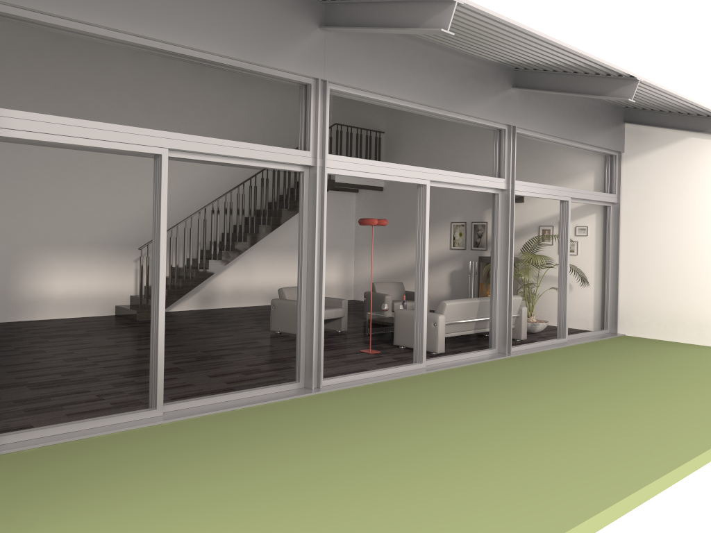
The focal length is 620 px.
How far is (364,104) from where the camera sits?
15227 mm

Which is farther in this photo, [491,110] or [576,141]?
[576,141]

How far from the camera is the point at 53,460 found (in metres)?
4.07

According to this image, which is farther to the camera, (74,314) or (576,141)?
(74,314)

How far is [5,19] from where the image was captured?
4389 millimetres

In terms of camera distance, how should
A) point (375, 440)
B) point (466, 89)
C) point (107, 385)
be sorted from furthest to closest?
point (466, 89) → point (107, 385) → point (375, 440)

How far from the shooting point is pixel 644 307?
1008cm

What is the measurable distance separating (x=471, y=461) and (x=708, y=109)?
22.7ft

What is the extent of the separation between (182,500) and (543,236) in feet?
27.2

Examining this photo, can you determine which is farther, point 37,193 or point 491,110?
point 37,193

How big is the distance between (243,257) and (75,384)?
729 centimetres

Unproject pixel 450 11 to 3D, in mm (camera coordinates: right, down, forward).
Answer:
(753, -1826, 4856)

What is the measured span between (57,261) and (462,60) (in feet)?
25.5

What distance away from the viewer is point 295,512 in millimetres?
3370

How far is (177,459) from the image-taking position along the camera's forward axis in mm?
4125

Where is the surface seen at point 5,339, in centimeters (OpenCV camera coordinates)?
(-489, 136, 861)

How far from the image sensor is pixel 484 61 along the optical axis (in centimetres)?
776

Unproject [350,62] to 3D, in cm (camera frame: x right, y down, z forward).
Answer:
(-5, -184, 628)

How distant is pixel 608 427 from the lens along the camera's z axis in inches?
200

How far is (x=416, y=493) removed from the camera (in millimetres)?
3666

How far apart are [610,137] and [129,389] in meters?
8.17

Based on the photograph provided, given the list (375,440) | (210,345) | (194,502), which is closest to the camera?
(194,502)

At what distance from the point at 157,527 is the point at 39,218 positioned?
349 inches
